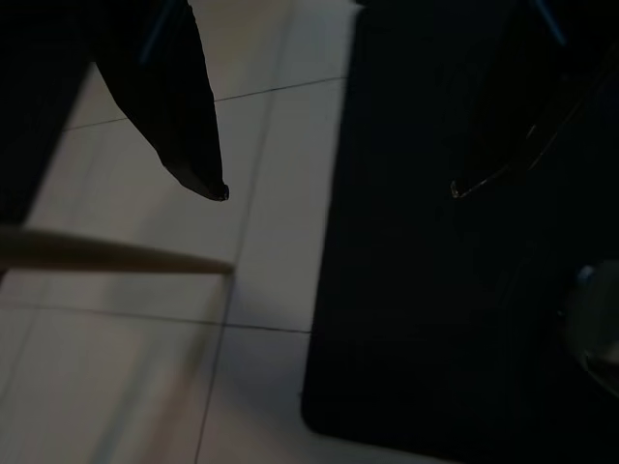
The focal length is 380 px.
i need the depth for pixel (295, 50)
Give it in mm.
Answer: 828 mm
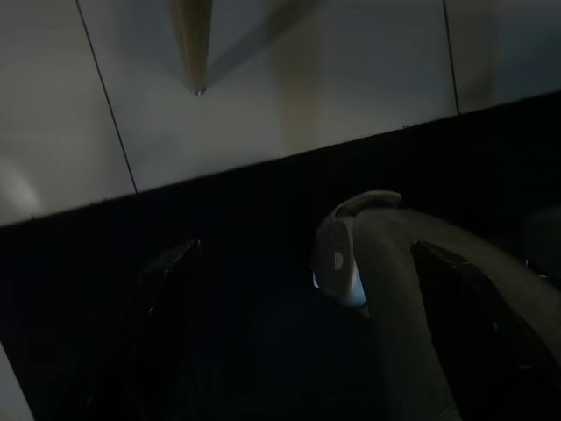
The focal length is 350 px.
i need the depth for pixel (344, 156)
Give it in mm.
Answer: 487 mm
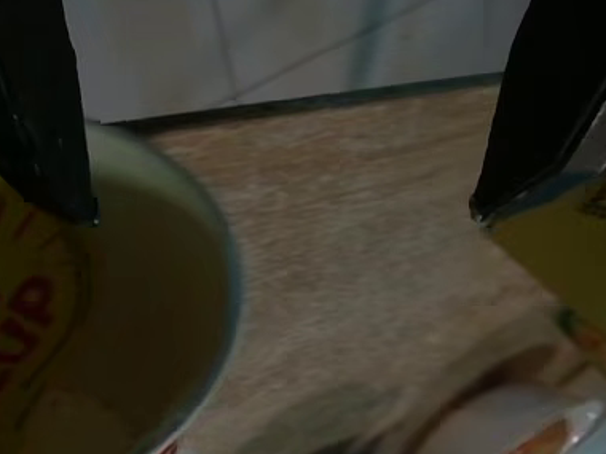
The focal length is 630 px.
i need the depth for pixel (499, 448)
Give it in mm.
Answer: 411 mm
